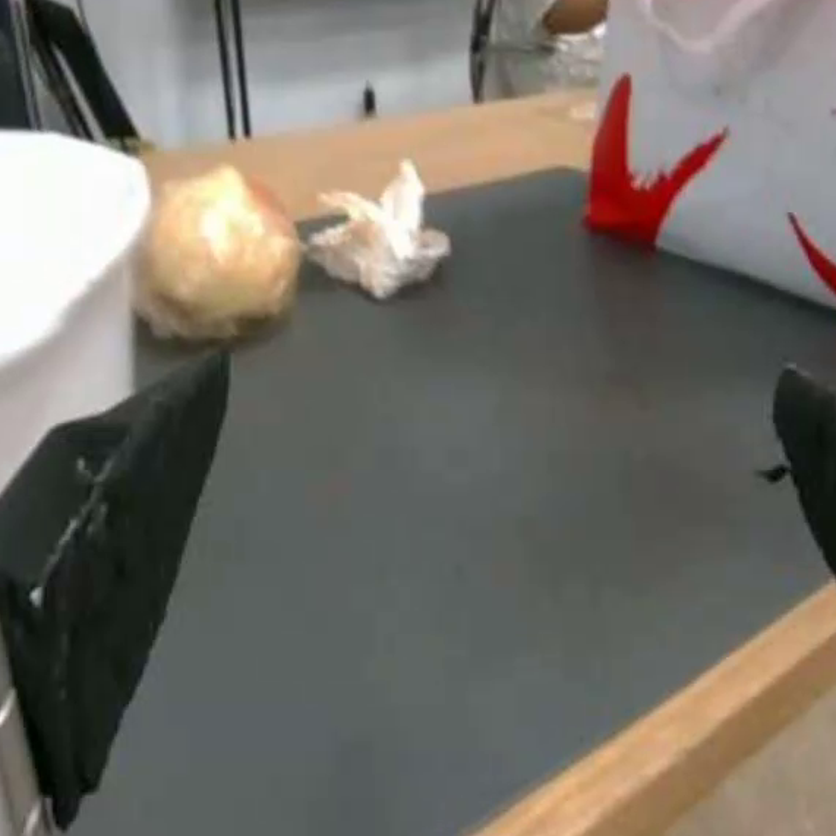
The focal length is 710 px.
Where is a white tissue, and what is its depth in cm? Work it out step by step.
Location: (384, 251)
Opposite edges: (319, 263), (422, 214)
Apparent span = sqrt((422 - 319)**2 + (263 - 214)**2) = 114 px
True span ~ 6.8 cm
Depth = focal length * true span / apparent span = 710 * 6.8 / 114 = 42.4 cm
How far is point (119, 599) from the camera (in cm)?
9.2
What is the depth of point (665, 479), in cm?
28.3
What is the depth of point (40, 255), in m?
0.26
